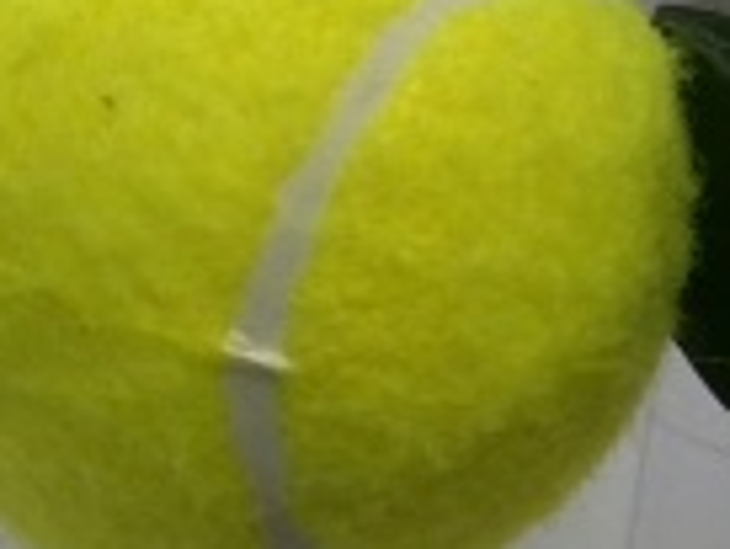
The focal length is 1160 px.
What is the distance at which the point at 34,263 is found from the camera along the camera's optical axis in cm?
7.5

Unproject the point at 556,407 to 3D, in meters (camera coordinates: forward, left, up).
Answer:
(0.083, -0.013, -0.009)

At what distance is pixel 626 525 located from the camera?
20.7 cm

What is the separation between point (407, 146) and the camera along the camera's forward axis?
74 mm

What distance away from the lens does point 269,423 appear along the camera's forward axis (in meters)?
0.07

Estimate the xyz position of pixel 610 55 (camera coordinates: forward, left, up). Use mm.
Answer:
(84, -17, 15)

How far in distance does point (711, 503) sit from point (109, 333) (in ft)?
0.54

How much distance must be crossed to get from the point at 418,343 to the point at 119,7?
0.096 ft

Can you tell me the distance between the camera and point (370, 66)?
7.4cm

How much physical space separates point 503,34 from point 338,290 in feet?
0.07

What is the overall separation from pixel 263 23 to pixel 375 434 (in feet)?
0.09

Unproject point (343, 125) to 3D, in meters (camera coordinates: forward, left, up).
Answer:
(0.073, 0.002, 0.009)

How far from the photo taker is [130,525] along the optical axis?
81 mm

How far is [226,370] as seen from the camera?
7.3 cm

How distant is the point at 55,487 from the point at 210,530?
0.039 ft

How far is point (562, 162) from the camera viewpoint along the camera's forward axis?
0.258 feet

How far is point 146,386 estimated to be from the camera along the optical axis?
0.245ft
